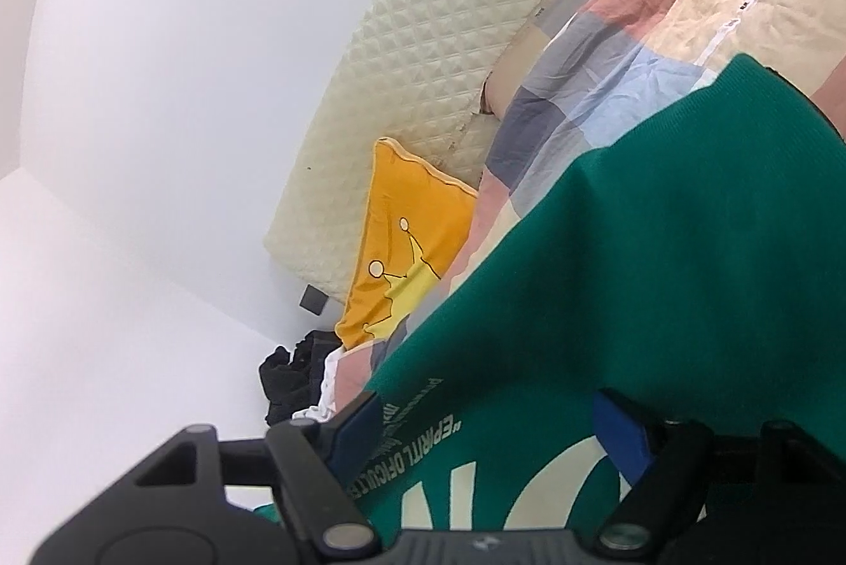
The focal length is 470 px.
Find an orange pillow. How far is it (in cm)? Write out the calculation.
Pixel: (405, 238)
Edge pixels: (391, 333), (427, 161)
Size in the image = √((427 − 391)² + (333 − 161)²) = 176 px
Real size ≈ 40.7 cm
Depth = focal length × real size ÷ size in the image = 470 × 40.7 ÷ 176 = 108.7 cm
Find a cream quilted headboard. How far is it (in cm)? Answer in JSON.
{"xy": [405, 85], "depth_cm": 105.4}
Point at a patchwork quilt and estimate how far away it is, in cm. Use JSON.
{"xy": [768, 2], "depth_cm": 36.1}
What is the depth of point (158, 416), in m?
1.218
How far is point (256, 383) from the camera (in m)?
1.524
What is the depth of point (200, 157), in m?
1.271
